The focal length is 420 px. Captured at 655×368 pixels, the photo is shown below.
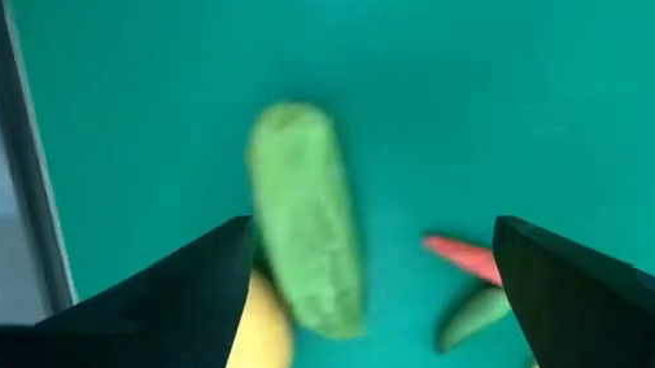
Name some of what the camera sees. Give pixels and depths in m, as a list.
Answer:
- green cucumber (308, 235): 0.193 m

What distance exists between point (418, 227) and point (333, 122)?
0.071 meters

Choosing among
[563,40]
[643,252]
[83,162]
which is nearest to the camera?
[563,40]

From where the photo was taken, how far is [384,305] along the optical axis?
237 mm

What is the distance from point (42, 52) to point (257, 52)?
117 mm

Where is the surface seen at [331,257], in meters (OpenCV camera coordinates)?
(0.002, 0.033, 0.195)

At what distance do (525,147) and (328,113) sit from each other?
0.326 feet

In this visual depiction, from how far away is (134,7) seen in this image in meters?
0.211

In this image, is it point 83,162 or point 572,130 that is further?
point 83,162

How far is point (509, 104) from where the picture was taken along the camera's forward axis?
0.200m

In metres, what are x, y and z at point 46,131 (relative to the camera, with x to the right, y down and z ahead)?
(-0.155, -0.029, 0.236)

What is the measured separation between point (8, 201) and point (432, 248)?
242 mm

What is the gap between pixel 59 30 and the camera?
220 mm

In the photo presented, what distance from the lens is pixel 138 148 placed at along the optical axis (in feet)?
0.759

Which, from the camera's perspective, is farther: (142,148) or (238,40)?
(142,148)

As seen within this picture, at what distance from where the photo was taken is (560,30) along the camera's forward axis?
0.188 metres

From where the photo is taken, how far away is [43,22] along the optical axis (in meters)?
0.220

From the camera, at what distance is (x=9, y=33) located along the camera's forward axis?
0.729ft
